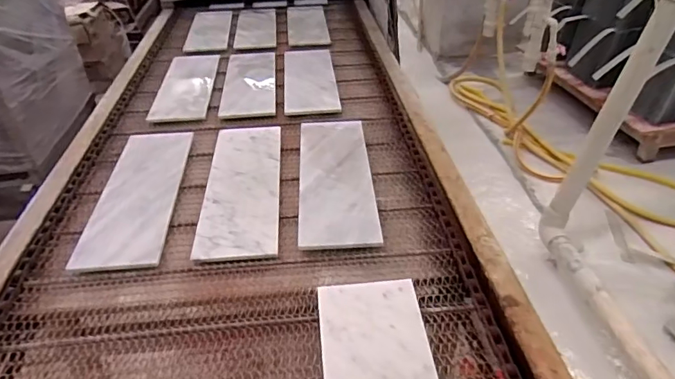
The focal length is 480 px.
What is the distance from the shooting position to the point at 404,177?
1101 mm

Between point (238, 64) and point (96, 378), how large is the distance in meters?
1.303

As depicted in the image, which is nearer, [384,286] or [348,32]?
[384,286]

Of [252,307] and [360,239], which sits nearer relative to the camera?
[252,307]

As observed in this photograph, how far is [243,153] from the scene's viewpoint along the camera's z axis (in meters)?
1.191

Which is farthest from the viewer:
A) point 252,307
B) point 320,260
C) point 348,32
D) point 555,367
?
point 348,32

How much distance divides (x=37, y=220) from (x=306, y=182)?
55.8cm

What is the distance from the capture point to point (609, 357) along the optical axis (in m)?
1.710

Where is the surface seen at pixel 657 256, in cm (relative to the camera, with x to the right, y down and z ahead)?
(146.2, 30.6, 218.7)

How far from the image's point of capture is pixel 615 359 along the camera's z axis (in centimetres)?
168.6

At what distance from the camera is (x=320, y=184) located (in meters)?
1.045

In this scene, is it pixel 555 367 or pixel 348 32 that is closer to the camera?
pixel 555 367

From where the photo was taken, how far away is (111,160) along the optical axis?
122.7 cm

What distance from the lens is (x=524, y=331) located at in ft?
2.407

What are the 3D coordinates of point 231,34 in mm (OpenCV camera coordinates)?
(-462, -679, 2096)

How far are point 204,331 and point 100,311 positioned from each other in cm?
19.2

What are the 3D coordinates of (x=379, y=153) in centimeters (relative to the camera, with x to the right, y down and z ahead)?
(10.5, -9.1, 120.0)

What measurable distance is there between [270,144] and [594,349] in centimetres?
143.3

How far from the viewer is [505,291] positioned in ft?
2.634

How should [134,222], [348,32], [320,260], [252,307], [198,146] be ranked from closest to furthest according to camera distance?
[252,307], [320,260], [134,222], [198,146], [348,32]

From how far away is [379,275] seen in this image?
85.8cm

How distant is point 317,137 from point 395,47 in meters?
0.805

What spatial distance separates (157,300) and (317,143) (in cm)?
56.0
